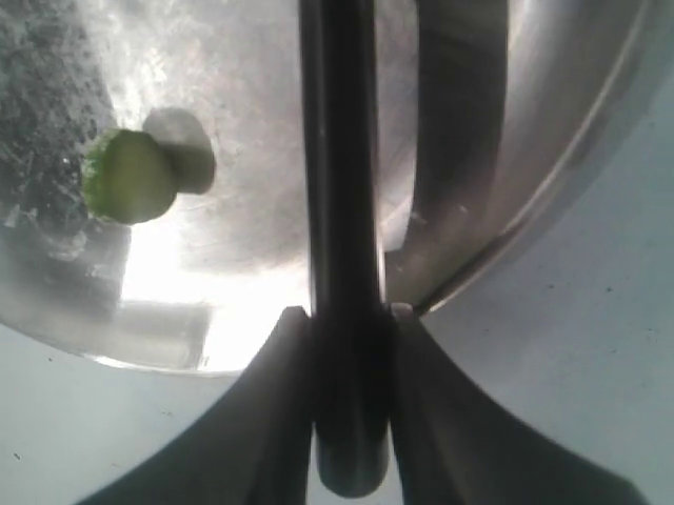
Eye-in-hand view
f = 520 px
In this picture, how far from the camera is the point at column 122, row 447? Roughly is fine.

About 0.21 metres.

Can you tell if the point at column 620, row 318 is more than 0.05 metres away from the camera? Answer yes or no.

Yes.

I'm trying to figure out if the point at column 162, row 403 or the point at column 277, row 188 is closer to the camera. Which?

The point at column 277, row 188.

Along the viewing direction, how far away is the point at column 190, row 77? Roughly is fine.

About 0.13 metres.

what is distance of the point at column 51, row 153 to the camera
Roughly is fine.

About 0.15 metres.

